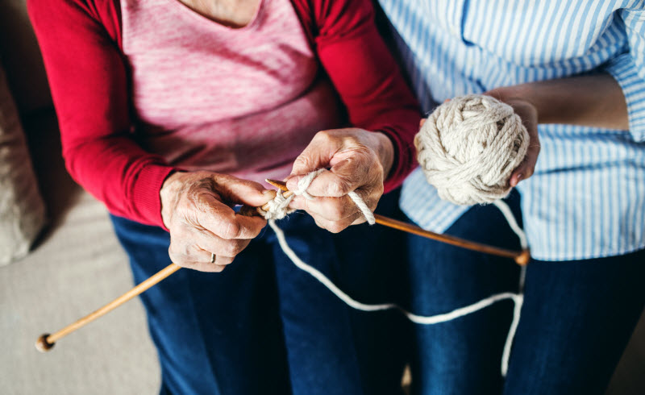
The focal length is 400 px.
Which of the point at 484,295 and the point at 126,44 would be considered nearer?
the point at 126,44

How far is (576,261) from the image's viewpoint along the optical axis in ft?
2.27

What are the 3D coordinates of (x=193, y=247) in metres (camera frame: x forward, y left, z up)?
(0.53, 0.17, -0.07)

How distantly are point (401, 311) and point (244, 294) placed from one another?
1.05 ft

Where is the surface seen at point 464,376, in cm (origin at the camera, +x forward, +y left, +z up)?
(71, -25, -32)

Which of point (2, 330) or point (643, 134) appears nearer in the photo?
point (643, 134)

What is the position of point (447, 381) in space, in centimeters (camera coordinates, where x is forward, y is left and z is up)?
(71, -22, -33)

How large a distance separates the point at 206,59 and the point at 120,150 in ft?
0.66

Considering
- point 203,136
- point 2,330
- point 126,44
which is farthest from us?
point 2,330

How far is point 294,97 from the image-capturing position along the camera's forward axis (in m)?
0.76

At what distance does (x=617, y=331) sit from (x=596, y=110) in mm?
378

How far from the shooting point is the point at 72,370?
86 centimetres

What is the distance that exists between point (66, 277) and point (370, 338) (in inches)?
28.7

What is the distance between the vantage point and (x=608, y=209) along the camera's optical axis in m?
0.68

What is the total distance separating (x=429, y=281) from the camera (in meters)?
0.75

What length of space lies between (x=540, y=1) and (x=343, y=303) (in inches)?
22.6

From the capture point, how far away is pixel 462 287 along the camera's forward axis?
2.37 feet

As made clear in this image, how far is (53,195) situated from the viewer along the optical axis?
1.00 meters

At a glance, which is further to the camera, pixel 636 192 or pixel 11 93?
pixel 11 93

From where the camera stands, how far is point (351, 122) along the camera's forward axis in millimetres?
776

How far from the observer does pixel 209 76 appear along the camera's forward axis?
0.67 m

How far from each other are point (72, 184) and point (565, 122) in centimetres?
111

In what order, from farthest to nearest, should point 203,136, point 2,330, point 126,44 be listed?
point 2,330 > point 203,136 > point 126,44
